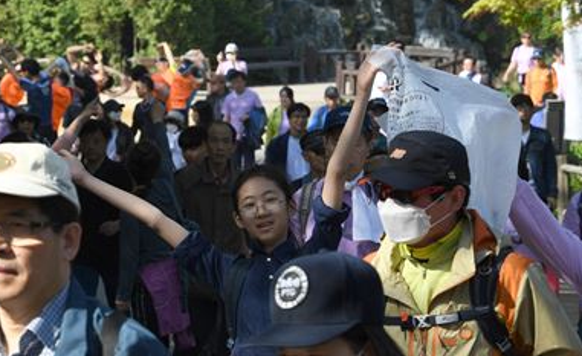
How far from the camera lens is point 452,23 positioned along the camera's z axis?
5291 cm

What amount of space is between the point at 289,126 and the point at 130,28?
2840 cm

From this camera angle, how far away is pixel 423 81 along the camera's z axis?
19.0 ft

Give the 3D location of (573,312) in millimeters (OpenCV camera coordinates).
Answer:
(2304, 1096, 13718)

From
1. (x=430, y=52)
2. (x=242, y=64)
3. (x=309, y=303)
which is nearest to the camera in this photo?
(x=309, y=303)

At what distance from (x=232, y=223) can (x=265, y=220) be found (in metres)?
4.17

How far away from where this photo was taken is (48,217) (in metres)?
3.76

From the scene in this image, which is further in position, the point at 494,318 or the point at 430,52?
the point at 430,52

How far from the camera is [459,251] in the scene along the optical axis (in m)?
4.82

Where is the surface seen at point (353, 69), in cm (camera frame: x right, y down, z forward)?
(152, -263, 4090)

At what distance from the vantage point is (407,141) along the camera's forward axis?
4.88 metres

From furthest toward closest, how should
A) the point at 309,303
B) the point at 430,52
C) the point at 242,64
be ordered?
the point at 430,52, the point at 242,64, the point at 309,303

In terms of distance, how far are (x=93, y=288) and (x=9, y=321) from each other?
14.9ft

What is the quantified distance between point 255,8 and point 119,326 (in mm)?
43962

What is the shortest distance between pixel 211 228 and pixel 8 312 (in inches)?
283

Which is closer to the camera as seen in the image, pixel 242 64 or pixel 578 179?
pixel 578 179

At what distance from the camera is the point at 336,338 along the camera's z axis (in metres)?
3.35

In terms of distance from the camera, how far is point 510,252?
4807mm

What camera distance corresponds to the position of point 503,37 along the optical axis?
174 ft

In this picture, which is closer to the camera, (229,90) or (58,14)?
(229,90)

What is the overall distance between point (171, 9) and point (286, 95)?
74.9 ft

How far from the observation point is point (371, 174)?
16.3ft

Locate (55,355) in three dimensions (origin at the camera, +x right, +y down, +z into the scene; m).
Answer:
(-0.51, 0.38, 3.66)
